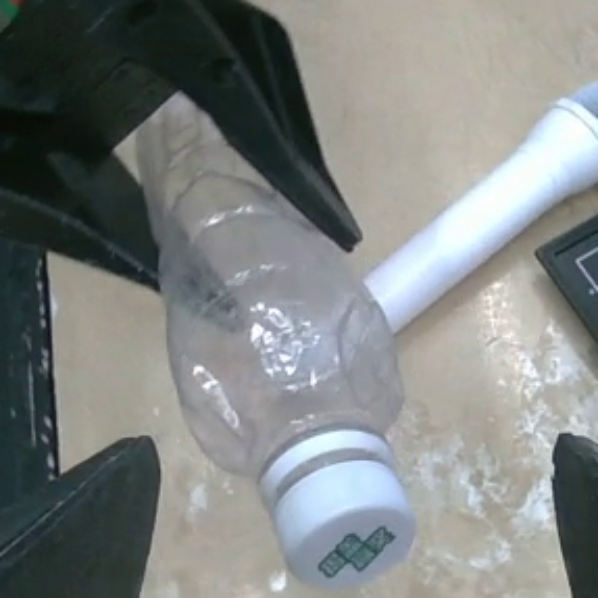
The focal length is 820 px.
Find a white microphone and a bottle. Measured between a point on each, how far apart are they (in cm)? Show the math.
White microphone: pixel (590, 130), depth: about 40.6 cm
Bottle: pixel (282, 342), depth: about 19.4 cm
Difference across the image: about 17.2 cm
Depth difference = 40.6 - 19.4 = 21.2 cm
Straight-line distance = sqrt(difference across the image^2 + depth difference^2) = sqrt(17.2^2 + 21.2^2) = 27.3 cm
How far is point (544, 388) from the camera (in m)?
0.415
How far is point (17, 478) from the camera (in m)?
0.428
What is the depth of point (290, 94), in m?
0.263
